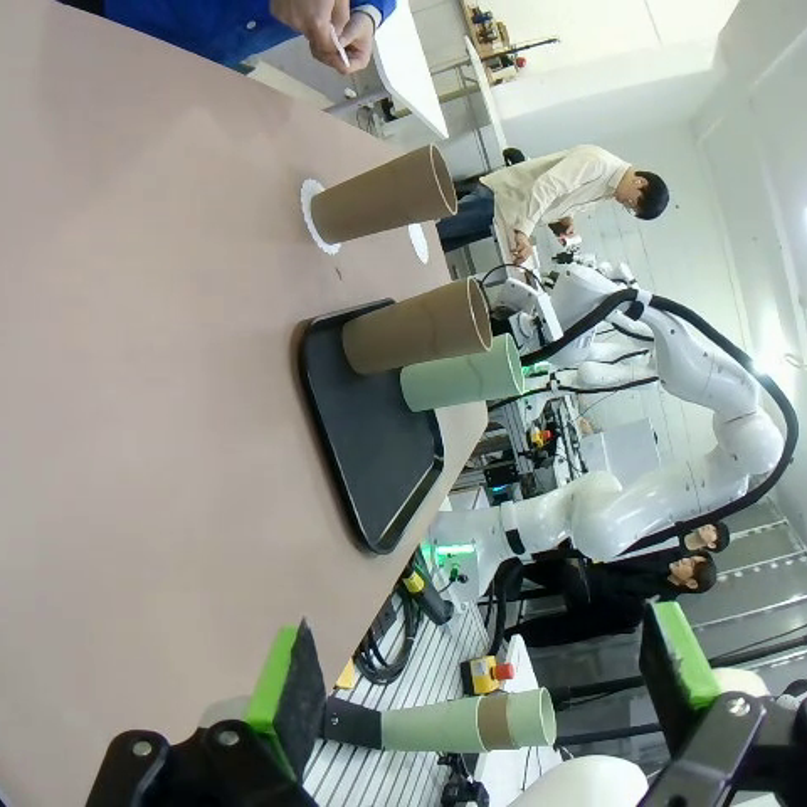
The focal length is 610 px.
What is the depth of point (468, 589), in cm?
119.6
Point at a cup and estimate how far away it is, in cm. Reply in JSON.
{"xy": [404, 192], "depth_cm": 63.3}
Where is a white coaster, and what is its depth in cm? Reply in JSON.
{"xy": [311, 185], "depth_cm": 67.9}
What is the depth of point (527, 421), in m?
2.642
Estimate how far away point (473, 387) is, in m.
0.803
